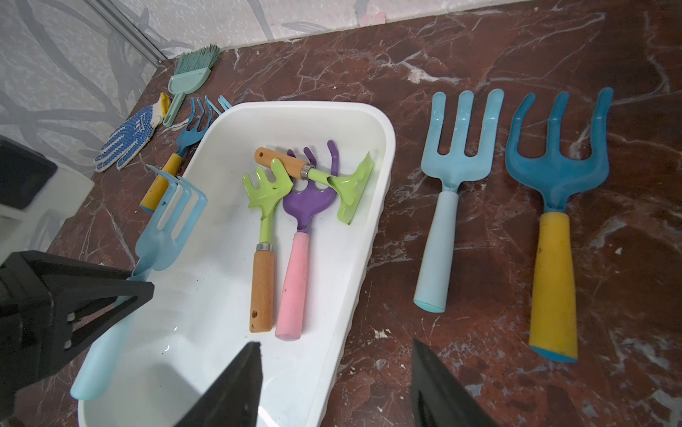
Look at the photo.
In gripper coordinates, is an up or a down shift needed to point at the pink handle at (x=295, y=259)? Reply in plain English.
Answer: The gripper should go down.
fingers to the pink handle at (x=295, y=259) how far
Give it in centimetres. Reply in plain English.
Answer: About 16.8cm from the pink handle at (x=295, y=259).
